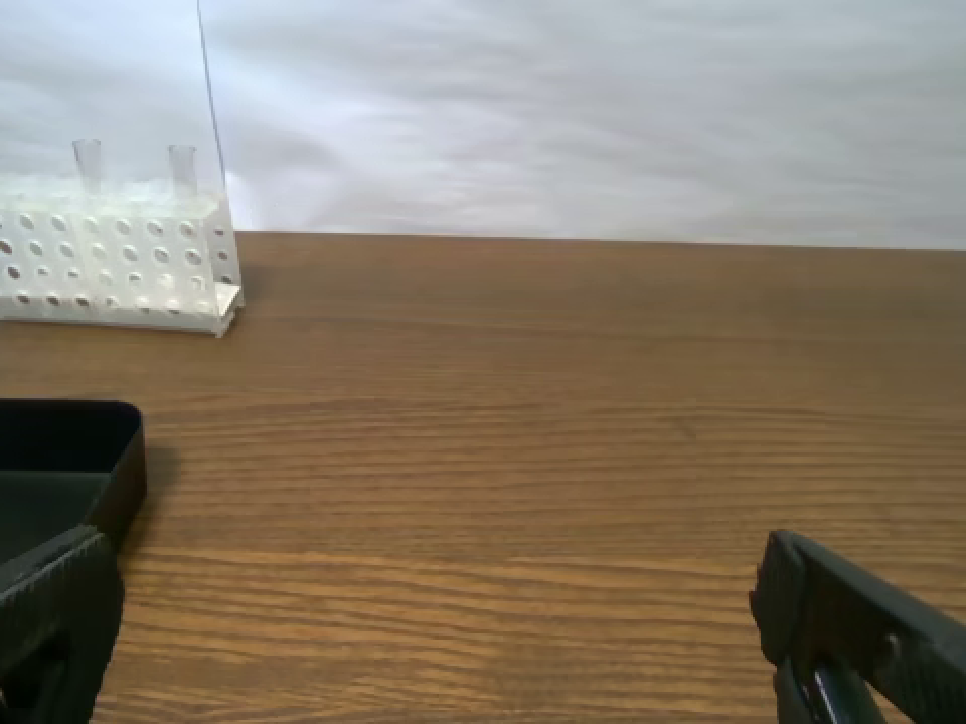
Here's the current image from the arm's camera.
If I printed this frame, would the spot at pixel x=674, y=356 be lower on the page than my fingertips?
No.

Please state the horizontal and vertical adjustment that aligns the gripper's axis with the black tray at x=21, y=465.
8.7 inches left, 5.3 inches down.

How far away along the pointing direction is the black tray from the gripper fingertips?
7.9 inches.

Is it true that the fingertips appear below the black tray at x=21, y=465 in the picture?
Yes.

